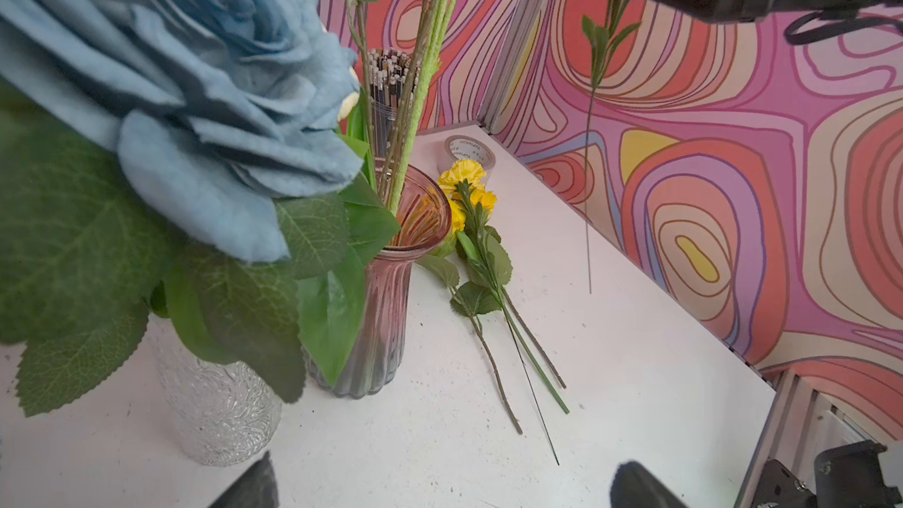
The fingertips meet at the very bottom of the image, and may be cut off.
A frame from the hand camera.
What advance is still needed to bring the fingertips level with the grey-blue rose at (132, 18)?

2.1 centimeters

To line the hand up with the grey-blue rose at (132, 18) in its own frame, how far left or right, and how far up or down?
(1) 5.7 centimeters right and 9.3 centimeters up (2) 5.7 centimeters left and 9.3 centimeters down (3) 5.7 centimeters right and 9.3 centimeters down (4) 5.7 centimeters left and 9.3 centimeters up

(4) 5.7 centimeters left and 9.3 centimeters up

